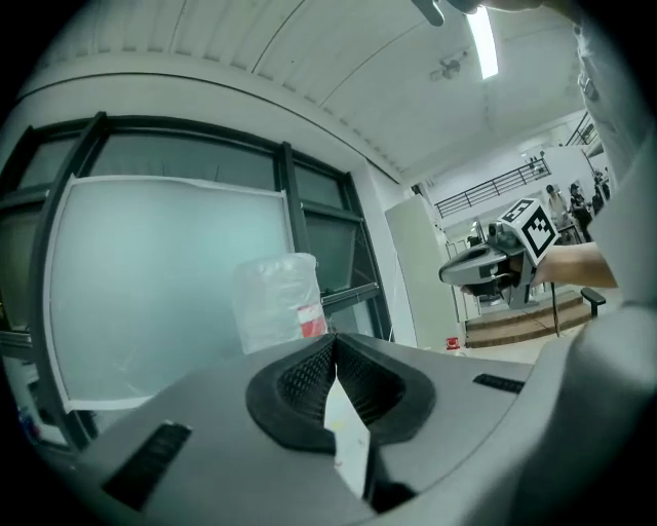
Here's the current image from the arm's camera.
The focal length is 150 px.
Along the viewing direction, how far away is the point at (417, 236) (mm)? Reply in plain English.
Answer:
The range from the camera to the point at (417, 236) is 1398 mm.
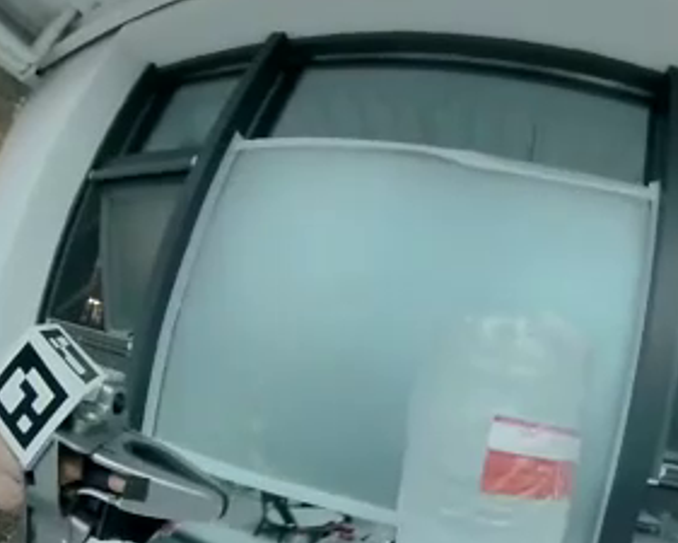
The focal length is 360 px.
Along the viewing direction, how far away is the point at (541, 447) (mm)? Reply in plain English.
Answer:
The range from the camera to the point at (541, 447) is 363 mm.
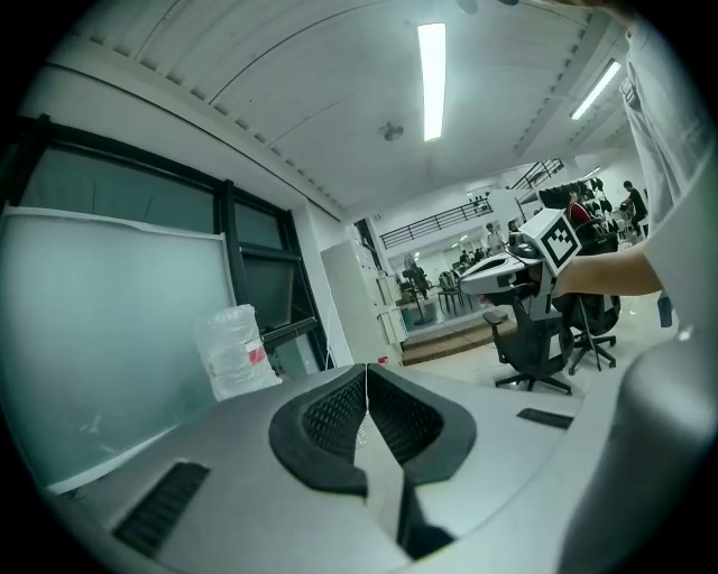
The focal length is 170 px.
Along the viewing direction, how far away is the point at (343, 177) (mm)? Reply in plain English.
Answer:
The range from the camera to the point at (343, 177) is 2299 mm.
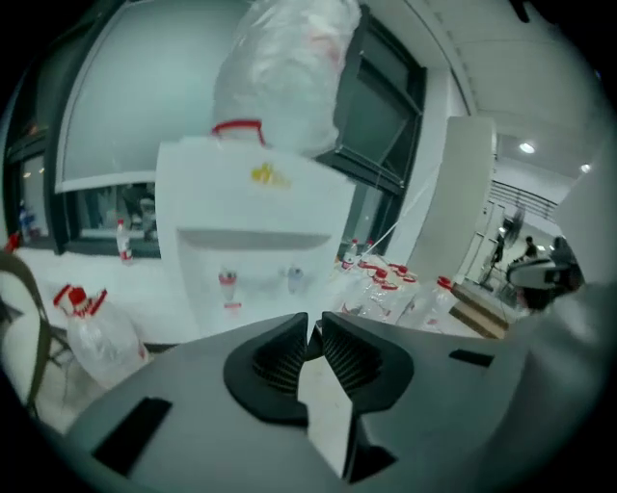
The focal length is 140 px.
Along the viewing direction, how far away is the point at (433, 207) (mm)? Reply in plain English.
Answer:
The range from the camera to the point at (433, 207) is 1008 mm.
